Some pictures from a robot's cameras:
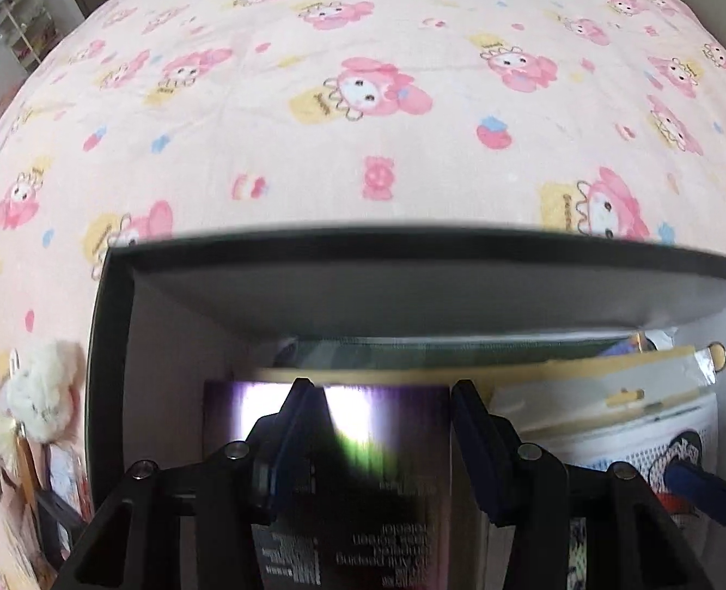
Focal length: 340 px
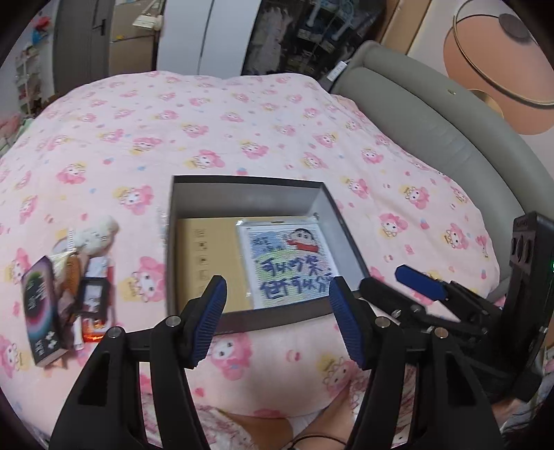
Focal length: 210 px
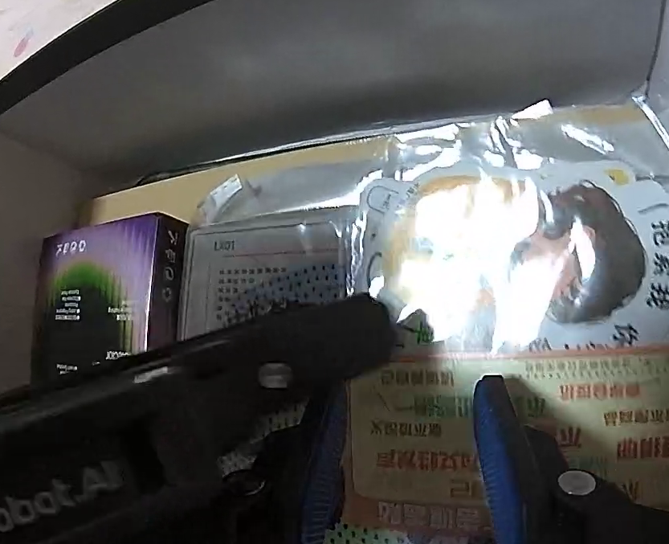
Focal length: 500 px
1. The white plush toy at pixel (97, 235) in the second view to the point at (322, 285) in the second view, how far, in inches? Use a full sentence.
From the white plush toy at pixel (97, 235) in the second view to the point at (322, 285) in the second view it is 16.4 inches.
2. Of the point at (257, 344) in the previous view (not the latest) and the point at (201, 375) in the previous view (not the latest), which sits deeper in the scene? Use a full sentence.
Given the point at (257, 344) in the previous view (not the latest) and the point at (201, 375) in the previous view (not the latest), the farther one from the lens is the point at (257, 344) in the previous view (not the latest).
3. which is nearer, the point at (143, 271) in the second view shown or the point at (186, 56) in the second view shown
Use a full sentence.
Of the point at (186, 56) in the second view shown and the point at (143, 271) in the second view shown, the one nearer the lens is the point at (143, 271) in the second view shown.
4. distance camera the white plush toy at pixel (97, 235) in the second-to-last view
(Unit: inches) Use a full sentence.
Relative to the camera, the white plush toy at pixel (97, 235) in the second-to-last view sits at a depth of 11.2 inches.
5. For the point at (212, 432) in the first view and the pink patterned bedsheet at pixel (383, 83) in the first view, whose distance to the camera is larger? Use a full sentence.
Seen from the camera, of the point at (212, 432) in the first view and the pink patterned bedsheet at pixel (383, 83) in the first view the further one is the pink patterned bedsheet at pixel (383, 83) in the first view.
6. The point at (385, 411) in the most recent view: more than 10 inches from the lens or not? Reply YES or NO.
NO.
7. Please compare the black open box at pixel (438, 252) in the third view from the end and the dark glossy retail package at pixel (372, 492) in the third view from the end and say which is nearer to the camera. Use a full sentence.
In the depth comparison of the black open box at pixel (438, 252) in the third view from the end and the dark glossy retail package at pixel (372, 492) in the third view from the end, the closer one is the black open box.
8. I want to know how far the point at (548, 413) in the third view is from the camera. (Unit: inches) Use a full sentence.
Measured from the camera, the point at (548, 413) in the third view is 4.5 inches away.
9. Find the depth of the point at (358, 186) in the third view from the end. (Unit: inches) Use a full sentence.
The photo places the point at (358, 186) in the third view from the end at a depth of 7.7 inches.
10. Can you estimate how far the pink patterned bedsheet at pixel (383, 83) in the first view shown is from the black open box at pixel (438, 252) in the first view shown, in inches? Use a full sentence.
distance from the black open box at pixel (438, 252) in the first view shown to the pink patterned bedsheet at pixel (383, 83) in the first view shown is roughly 8.2 inches
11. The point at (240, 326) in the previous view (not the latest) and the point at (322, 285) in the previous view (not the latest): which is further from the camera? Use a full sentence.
Of the point at (240, 326) in the previous view (not the latest) and the point at (322, 285) in the previous view (not the latest), the one with the larger depth is the point at (322, 285) in the previous view (not the latest).
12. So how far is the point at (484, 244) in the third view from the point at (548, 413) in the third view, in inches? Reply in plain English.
Straight-line distance, the point at (484, 244) in the third view to the point at (548, 413) in the third view: 1.9 inches.
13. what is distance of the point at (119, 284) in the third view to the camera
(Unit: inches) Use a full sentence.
From the look of it, the point at (119, 284) in the third view is 7.7 inches from the camera.
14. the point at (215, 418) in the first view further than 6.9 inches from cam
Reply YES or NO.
NO.
